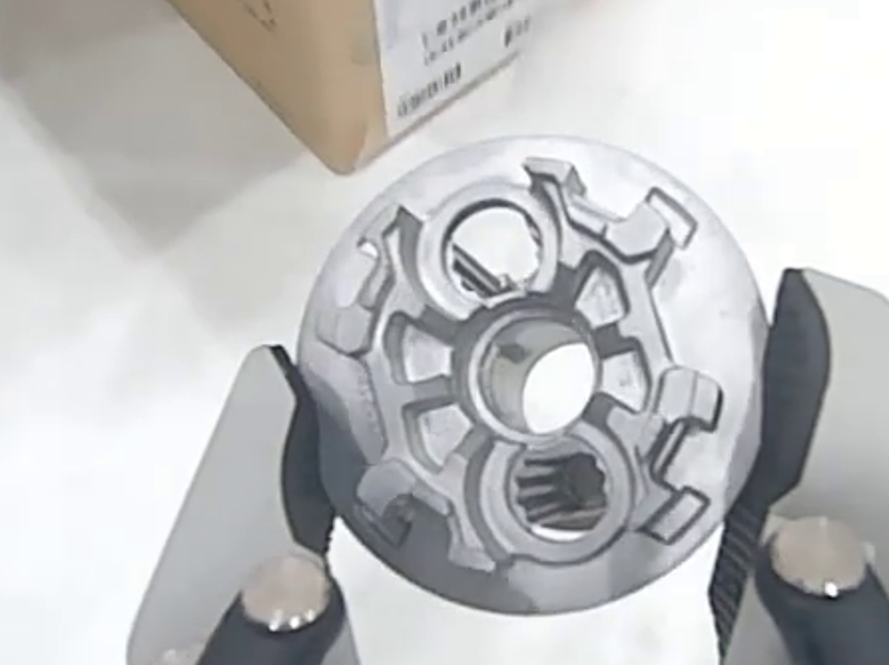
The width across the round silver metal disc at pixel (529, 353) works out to 5.3 cm.
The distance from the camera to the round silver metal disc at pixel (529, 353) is 11.7 cm.
